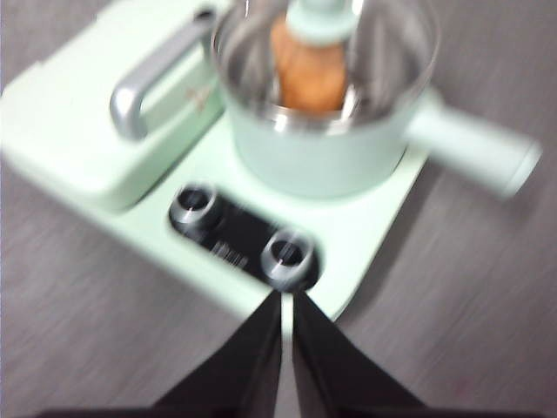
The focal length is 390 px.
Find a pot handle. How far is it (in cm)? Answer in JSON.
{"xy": [493, 156], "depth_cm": 25.3}
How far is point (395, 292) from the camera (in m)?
0.330
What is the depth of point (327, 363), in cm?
7.9
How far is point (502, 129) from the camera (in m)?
0.415
